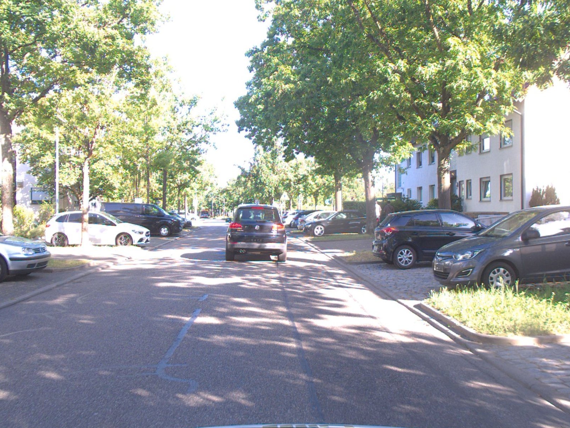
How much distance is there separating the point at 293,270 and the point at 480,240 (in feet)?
18.0

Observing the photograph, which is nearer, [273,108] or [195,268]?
[195,268]

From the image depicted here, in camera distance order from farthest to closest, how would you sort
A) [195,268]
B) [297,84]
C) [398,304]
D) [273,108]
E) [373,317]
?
[273,108], [297,84], [195,268], [398,304], [373,317]

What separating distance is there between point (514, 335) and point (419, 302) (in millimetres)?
3099

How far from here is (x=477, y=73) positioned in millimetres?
15638

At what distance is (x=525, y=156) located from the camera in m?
30.1

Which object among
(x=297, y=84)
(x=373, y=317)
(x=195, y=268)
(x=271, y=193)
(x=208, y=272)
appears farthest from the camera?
(x=271, y=193)

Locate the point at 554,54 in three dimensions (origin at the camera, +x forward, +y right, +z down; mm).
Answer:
(9229, 4296, -2422)

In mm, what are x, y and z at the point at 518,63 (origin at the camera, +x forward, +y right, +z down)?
(9245, 3733, -2297)

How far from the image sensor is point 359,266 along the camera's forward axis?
15937mm

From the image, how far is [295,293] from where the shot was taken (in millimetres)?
10500

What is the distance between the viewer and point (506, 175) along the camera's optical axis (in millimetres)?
32488

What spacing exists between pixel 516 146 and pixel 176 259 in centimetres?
2130

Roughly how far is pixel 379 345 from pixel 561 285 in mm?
4357

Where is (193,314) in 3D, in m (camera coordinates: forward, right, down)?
(8.29, -1.31, 1.38)

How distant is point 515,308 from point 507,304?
1.01ft

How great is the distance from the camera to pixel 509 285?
9703mm

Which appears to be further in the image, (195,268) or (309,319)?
(195,268)

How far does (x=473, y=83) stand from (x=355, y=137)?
642 inches

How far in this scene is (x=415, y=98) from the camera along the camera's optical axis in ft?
62.4

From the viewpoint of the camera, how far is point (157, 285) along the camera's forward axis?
1157cm

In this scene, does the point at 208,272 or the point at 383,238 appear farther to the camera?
the point at 383,238

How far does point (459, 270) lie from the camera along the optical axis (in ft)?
34.0
